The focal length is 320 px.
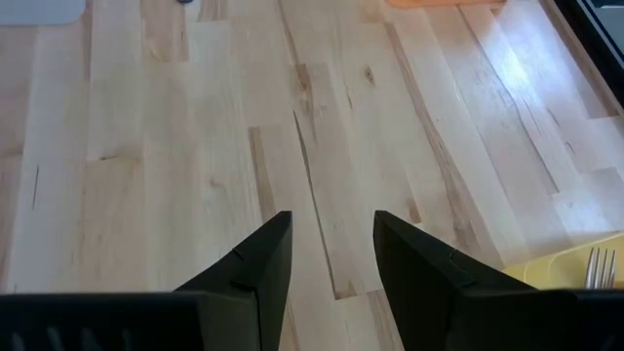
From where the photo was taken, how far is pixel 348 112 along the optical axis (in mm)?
301

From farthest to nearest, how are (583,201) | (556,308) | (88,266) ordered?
1. (583,201)
2. (88,266)
3. (556,308)

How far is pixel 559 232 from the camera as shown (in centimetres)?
28.1

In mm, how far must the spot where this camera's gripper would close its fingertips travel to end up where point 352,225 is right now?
155

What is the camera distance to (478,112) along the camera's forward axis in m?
0.320

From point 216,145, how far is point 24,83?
0.175m

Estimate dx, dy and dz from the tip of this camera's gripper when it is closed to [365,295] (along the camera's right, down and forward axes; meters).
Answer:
(0.030, 0.074, 0.133)

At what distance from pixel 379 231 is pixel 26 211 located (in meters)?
0.270

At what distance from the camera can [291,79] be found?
0.307m

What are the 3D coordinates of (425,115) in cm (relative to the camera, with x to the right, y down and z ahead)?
(11.2, -5.8, 31.1)

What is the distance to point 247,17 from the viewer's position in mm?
330

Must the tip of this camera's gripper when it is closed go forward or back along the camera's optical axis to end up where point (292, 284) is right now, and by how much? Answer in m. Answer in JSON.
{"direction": "forward", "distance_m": 0.129}

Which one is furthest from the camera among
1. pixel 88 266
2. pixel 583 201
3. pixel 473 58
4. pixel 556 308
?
pixel 473 58

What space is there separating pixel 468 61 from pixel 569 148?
5.29 inches

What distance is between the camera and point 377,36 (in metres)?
0.342

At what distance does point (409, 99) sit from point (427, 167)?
0.073 metres

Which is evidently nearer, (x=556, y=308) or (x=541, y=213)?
(x=556, y=308)

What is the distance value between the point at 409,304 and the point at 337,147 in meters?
0.215

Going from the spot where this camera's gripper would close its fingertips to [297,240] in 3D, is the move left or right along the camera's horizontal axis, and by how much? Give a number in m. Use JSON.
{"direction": "left", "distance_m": 0.021}

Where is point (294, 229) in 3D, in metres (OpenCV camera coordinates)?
(-0.013, 0.044, 0.254)

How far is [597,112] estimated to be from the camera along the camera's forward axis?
1.113 feet

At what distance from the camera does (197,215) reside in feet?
0.816

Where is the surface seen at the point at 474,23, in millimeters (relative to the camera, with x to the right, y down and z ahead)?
(190, -176, 368)

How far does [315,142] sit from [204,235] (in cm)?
12.1

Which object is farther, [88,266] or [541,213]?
[541,213]

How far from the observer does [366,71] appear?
32.2 cm

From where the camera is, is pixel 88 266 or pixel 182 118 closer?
pixel 88 266
